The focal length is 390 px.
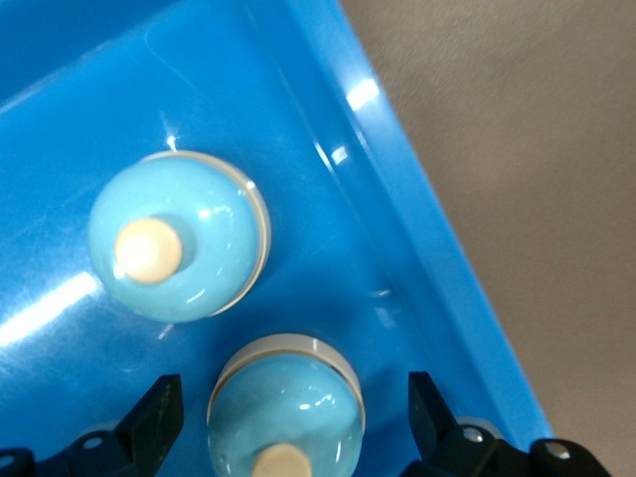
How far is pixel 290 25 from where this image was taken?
0.12 meters

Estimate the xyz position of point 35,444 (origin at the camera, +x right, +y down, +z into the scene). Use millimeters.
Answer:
(-126, 90, 168)

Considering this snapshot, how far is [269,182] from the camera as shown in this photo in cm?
15.3

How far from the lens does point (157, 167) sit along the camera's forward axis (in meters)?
0.12

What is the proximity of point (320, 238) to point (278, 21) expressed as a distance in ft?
0.26

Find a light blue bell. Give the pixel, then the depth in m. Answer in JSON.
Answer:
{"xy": [284, 417], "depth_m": 0.128}

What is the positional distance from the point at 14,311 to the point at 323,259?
0.431 ft

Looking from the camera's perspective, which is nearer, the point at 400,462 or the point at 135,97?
the point at 135,97

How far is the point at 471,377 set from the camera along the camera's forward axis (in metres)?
0.14

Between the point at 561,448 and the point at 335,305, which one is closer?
the point at 561,448

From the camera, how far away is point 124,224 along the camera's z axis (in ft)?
0.39

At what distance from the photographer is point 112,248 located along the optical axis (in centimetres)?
12.0

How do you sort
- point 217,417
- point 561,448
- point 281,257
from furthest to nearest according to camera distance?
point 281,257, point 217,417, point 561,448

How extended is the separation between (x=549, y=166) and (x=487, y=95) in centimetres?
3.9

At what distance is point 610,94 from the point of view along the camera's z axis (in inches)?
5.98

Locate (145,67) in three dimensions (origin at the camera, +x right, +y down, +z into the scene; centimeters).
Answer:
(-6.7, -6.6, 14.6)

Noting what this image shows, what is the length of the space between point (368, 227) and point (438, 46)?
0.08 meters

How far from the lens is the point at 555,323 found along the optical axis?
16.5 cm
